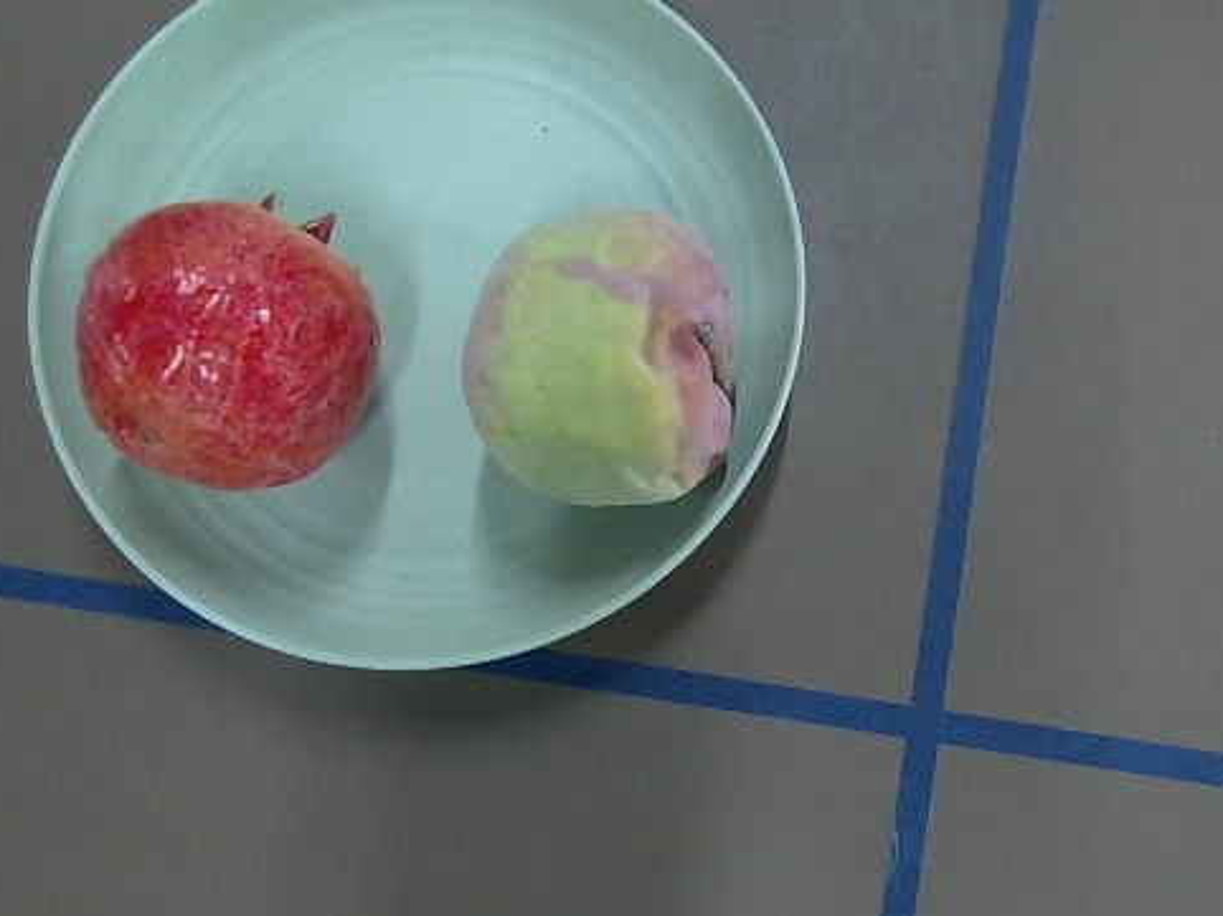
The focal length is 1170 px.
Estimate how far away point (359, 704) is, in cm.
36.0
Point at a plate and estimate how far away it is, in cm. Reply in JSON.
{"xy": [457, 105], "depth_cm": 37.9}
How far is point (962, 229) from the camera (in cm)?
38.1
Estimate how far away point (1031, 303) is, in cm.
37.8
